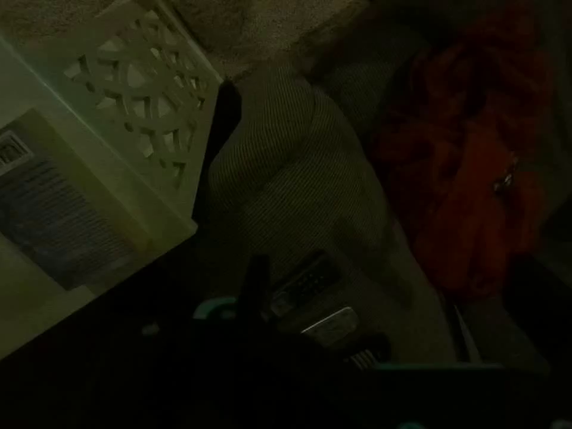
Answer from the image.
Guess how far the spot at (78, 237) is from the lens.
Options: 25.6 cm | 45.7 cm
45.7 cm
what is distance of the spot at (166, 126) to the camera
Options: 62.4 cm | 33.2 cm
62.4 cm
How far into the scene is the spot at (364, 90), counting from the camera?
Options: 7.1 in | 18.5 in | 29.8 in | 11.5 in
29.8 in
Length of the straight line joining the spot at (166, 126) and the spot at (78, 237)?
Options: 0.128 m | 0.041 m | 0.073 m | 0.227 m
0.227 m
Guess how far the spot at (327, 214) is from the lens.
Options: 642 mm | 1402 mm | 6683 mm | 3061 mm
642 mm
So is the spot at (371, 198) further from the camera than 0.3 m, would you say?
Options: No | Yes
Yes
